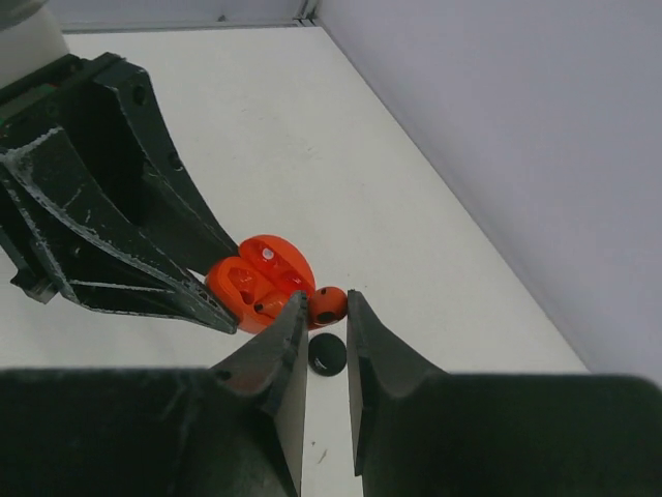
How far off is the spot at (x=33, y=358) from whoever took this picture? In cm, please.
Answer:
34.6cm
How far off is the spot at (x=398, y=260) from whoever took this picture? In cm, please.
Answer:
59.1cm
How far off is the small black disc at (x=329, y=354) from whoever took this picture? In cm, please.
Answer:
45.1cm
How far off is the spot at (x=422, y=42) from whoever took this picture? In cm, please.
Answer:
69.3cm
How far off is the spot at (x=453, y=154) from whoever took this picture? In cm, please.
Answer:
72.5cm
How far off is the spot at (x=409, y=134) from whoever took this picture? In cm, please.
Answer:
76.9cm
